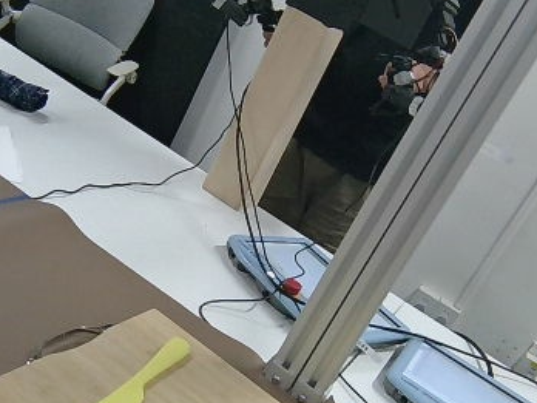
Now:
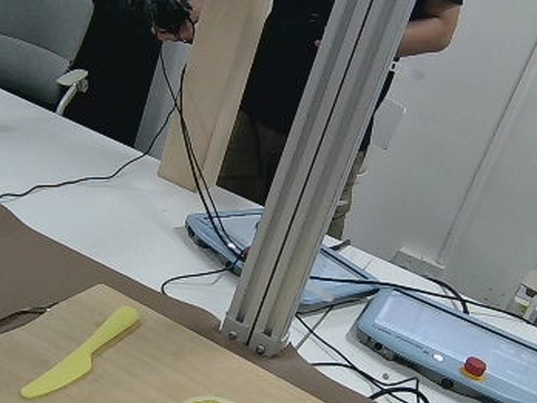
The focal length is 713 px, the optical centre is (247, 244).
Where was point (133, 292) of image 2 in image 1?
[183, 321]
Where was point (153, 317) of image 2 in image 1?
[203, 352]
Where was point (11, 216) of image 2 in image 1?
[71, 223]
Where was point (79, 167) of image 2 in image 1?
[128, 169]
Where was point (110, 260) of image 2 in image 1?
[152, 272]
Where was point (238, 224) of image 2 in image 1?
[277, 251]
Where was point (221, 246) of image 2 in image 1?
[260, 273]
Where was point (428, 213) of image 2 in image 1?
[453, 256]
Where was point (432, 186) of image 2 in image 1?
[462, 229]
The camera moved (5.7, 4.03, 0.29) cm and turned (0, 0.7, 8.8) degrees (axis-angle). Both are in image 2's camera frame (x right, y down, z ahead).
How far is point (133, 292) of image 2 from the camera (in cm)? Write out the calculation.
In image 1: (183, 321)
Lens distortion: small
With the camera's turn undone = (183, 321) rotated by (0, -0.7, -8.8) degrees = (187, 331)
Disparity in x = 187 - 133 = 54 px
Pixels from centre = 187 - 247 = -60 px
Depth = (focal length · move right - pixels from centre · move ahead) / disparity = (713 · 5.7 - (-60) · 0.29) / 54 = (4064.1 - (-17.4)) / 54 = 4081.5 / 54 = 75.6 cm
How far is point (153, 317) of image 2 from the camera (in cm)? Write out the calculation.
In image 1: (203, 352)
Lens distortion: small
With the camera's turn undone = (203, 352) rotated by (0, -0.7, -8.8) degrees = (211, 358)
Disparity in x = 211 - 153 = 58 px
Pixels from centre = 211 - 247 = -36 px
Depth = (focal length · move right - pixels from centre · move ahead) / disparity = (713 · 5.7 - (-36) · 0.29) / 58 = (4064.1 - (-10.44)) / 58 = 4074.54 / 58 = 70.3 cm
